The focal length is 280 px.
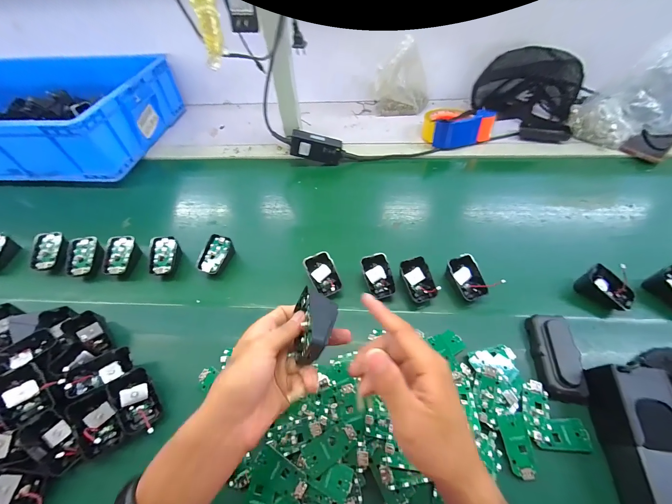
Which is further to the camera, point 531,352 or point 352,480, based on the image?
point 531,352

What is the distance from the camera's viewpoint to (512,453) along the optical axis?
323 millimetres

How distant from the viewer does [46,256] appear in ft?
1.678

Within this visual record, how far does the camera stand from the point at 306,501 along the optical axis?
0.314 m

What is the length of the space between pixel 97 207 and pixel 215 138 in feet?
1.122

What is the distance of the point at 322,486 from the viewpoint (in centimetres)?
31.1

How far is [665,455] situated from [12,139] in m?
1.150

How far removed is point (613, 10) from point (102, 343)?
211.3cm

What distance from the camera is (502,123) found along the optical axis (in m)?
0.744

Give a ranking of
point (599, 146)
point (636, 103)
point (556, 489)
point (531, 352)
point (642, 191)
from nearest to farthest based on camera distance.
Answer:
point (556, 489) → point (531, 352) → point (636, 103) → point (599, 146) → point (642, 191)

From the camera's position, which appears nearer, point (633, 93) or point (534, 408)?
point (534, 408)

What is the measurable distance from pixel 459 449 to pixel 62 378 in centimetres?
45.1

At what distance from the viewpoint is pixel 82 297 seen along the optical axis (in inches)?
19.45

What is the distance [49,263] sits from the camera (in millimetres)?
511

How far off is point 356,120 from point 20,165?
80.2cm

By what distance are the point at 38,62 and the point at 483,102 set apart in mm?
1482

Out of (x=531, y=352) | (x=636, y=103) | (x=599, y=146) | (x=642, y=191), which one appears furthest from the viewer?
(x=642, y=191)

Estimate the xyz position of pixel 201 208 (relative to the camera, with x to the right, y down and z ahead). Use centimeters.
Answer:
(-28.6, -9.4, 60.8)

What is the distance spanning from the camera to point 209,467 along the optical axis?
0.216 metres

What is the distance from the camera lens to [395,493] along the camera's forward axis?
30.6cm

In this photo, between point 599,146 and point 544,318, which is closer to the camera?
point 544,318

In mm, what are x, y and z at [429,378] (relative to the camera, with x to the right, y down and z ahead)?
(72, 97, 218)

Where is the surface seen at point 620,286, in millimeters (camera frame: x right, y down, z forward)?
(427, 52, 428)
